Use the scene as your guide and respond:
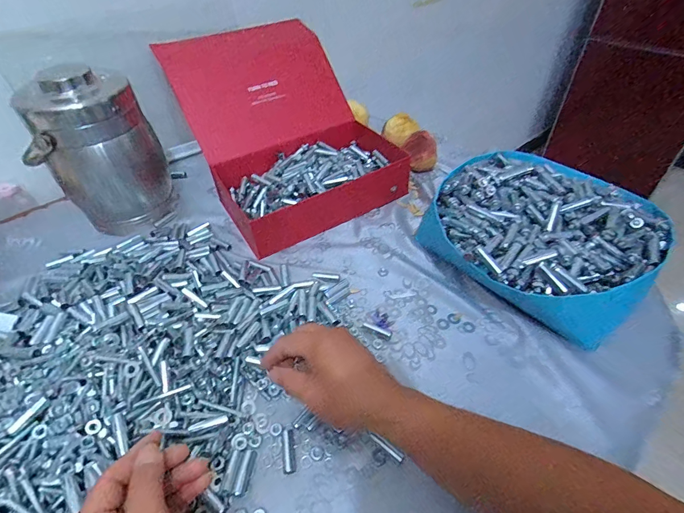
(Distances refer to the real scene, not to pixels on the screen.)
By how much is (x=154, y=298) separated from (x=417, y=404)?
1.185 feet

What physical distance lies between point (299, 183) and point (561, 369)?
0.444 m

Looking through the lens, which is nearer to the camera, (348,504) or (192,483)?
(192,483)

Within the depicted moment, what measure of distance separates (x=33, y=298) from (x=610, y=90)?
0.969 m

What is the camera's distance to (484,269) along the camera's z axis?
1.448ft

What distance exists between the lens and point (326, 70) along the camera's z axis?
0.717m

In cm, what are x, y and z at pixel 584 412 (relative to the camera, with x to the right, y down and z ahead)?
(26.5, 17.0, 40.2)

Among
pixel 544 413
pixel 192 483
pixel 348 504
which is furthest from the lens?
pixel 544 413

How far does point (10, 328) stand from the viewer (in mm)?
464

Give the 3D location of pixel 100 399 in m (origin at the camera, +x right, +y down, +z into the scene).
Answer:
(-0.246, 0.146, 0.374)

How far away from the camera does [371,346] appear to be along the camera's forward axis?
18.04 inches

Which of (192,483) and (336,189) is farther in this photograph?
(336,189)

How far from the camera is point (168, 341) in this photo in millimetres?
416

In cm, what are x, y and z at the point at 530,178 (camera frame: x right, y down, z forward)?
(27.1, -11.2, 52.9)

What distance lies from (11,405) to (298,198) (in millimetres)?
420

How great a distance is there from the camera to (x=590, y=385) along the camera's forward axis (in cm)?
41.5

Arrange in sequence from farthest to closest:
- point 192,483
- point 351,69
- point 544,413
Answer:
1. point 351,69
2. point 544,413
3. point 192,483

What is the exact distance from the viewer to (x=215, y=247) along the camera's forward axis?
1.901ft

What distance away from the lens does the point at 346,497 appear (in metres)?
0.349

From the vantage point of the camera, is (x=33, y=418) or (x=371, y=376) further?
(x=33, y=418)

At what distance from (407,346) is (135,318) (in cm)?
34.0

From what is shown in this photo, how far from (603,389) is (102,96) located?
0.745 metres

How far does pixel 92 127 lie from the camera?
0.528m
